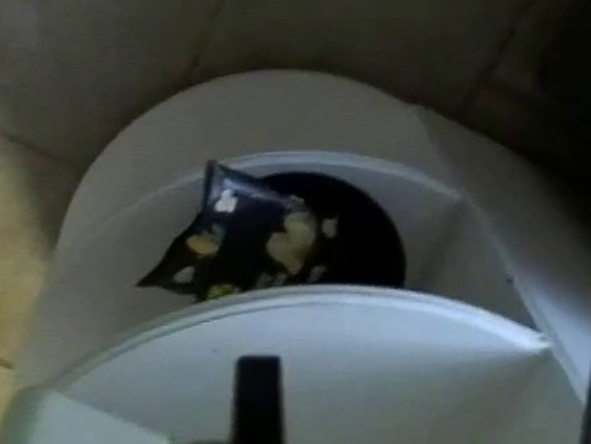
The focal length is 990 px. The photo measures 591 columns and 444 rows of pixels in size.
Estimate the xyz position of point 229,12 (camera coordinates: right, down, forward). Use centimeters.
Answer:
(-7.6, -23.6, 115.3)

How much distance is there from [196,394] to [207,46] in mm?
619

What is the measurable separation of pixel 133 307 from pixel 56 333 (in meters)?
0.082

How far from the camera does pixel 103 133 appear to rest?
120.1 cm

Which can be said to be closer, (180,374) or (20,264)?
(180,374)

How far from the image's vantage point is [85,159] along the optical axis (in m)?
1.213

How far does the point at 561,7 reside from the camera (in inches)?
46.52

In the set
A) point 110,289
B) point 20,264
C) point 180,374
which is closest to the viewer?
point 180,374

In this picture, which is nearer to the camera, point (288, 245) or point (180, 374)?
point (180, 374)

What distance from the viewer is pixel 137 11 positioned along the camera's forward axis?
45.08 inches

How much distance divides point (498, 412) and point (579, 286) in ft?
0.597

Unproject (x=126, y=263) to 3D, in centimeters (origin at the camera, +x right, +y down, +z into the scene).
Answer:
(-13.9, 3.4, 81.1)

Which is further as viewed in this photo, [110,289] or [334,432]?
[110,289]

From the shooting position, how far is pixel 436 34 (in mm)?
1182

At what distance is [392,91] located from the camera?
1205 millimetres

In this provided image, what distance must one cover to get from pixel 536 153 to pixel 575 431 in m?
0.710

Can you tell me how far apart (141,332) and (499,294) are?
0.276 m

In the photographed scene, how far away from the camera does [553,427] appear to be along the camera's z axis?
0.604m

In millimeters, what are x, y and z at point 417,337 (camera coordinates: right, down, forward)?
(77, 74, 630)

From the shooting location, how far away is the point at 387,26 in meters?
1.173

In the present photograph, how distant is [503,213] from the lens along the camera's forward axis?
88.7 cm

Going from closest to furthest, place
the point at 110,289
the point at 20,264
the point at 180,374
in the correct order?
the point at 180,374 → the point at 110,289 → the point at 20,264

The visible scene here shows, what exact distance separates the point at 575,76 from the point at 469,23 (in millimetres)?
180
